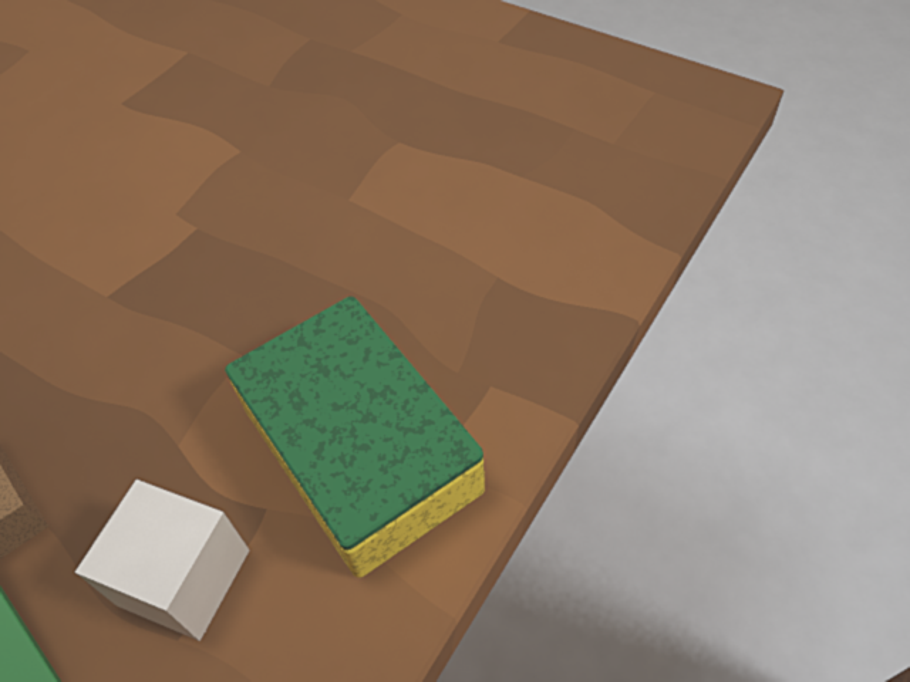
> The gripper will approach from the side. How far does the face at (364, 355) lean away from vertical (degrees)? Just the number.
90
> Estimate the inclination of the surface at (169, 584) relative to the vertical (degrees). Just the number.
89
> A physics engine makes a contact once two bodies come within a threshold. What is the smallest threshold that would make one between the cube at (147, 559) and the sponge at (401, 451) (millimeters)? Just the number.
29
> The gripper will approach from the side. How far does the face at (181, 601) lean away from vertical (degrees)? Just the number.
1
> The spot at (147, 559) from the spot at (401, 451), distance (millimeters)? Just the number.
100
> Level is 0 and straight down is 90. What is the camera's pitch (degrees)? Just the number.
55
